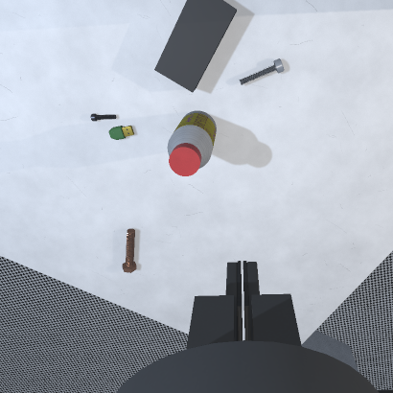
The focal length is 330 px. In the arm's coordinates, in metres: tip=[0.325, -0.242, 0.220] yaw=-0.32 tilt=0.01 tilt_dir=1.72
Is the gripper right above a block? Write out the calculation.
Block: pixel (195, 37)
Spot straight below the gripper: (239, 122)
Gap right in the picture ≈ -0.046 m
Gap up in the picture ≈ 0.100 m
Picture right, in the arm's axes = (cos(yaw), sin(yaw)) = (cos(-0.32), sin(-0.32)) = (0.949, -0.315)
Picture up, in the arm's axes = (-sin(yaw), cos(yaw)) = (0.315, 0.949)
Move = gap right × picture right + gap up × picture up = -0.046 × (0.949, -0.315) + 0.100 × (0.315, 0.949) = (-0.012, 0.109) m
Target = tip + move = (0.325, -0.242) + (-0.012, 0.109) = (0.313, -0.133) m
Length of the move = √((-0.012)² + 0.109²) = 0.110 m
Lined up (within 0.02 m)? 0.110 ≥ 0.02, so no
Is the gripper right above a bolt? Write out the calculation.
Bolt: pixel (276, 67)
Spot straight below the gripper: (239, 122)
Gap right in the picture ≈ 0.043 m
Gap up in the picture ≈ 0.066 m
Picture right, in the arm's axes = (cos(yaw), sin(yaw)) = (cos(-0.32), sin(-0.32)) = (0.949, -0.315)
Picture up, in the arm's axes = (-sin(yaw), cos(yaw)) = (0.315, 0.949)
Move = gap right × picture right + gap up × picture up = 0.043 × (0.949, -0.315) + 0.066 × (0.315, 0.949) = (0.062, 0.049) m
Target = tip + move = (0.325, -0.242) + (0.062, 0.049) = (0.387, -0.193) m
Length of the move = √(0.062² + 0.049²) = 0.079 m
Lined up (within 0.02 m)? 0.079 ≥ 0.02, so no
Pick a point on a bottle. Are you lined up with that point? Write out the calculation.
Bottle: pixel (192, 143)
Spot straight below the gripper: (239, 122)
Gap right in the picture ≈ -0.047 m
Gap up in the picture ≈ 0.005 m, ignoring height (the point only appears below the landing spot because of the viewpoint)
Picture right, in the arm's axes = (cos(yaw), sin(yaw)) = (cos(-0.32), sin(-0.32)) = (0.949, -0.315)
Picture up, in the arm's axes = (-sin(yaw), cos(yaw)) = (0.315, 0.949)
Move = gap right × picture right + gap up × picture up = -0.047 × (0.949, -0.315) + 0.005 × (0.315, 0.949) = (-0.043, 0.020) m
Target = tip + move = (0.325, -0.242) + (-0.043, 0.020) = (0.282, -0.222) m
Length of the move = √((-0.043)² + 0.020²) = 0.047 m
Lined up (within 0.02 m)? 0.047 ≥ 0.02, so no
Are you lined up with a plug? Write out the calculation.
Plug: pixel (121, 132)
Spot straight below the gripper: (239, 122)
Gap right in the picture ≈ -0.150 m
Gap up in the picture ≈ -0.008 m
Picture right, in the arm's axes = (cos(yaw), sin(yaw)) = (cos(-0.32), sin(-0.32)) = (0.949, -0.315)
Picture up, in the arm's axes = (-sin(yaw), cos(yaw)) = (0.315, 0.949)
Move = gap right × picture right + gap up × picture up = -0.150 × (0.949, -0.315) + (-0.008) × (0.315, 0.949) = (-0.145, 0.040) m
Target = tip + move = (0.325, -0.242) + (-0.145, 0.040) = (0.180, -0.202) m
Length of the move = √((-0.145)² + 0.040²) = 0.150 m
Lined up (within 0.02 m)? 0.150 ≥ 0.02, so no
